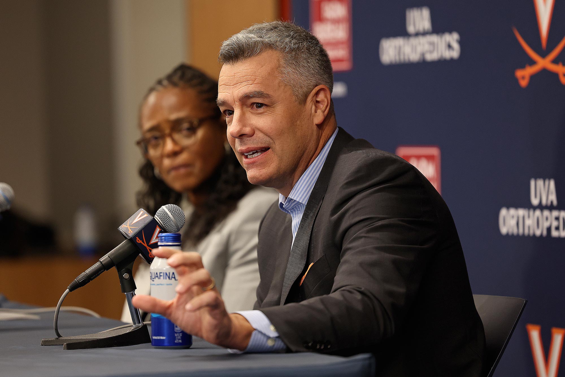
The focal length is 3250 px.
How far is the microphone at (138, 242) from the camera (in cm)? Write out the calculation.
Opposite edges: (67, 288), (182, 209)
Actual span across the view: about 22.0 cm
Span in pixels = sqrt((182 - 67)^2 + (288 - 209)^2) = 140 px
Distance from the camera = focal length * actual span / span in pixels = 3250 * 22.0 / 140 = 510.7 cm
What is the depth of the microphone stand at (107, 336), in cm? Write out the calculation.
Opposite edges: (41, 340), (150, 340)
Actual span across the view: about 17.3 cm
Span in pixels = 150 - 41 = 109 px
Distance from the camera = focal length * actual span / span in pixels = 3250 * 17.3 / 109 = 515.8 cm
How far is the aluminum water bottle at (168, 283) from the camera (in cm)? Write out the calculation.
Opposite edges: (168, 233), (171, 348)
Actual span across the view: about 17.8 cm
Span in pixels = sqrt((171 - 168)^2 + (348 - 233)^2) = 115 px
Distance from the camera = focal length * actual span / span in pixels = 3250 * 17.8 / 115 = 503.0 cm
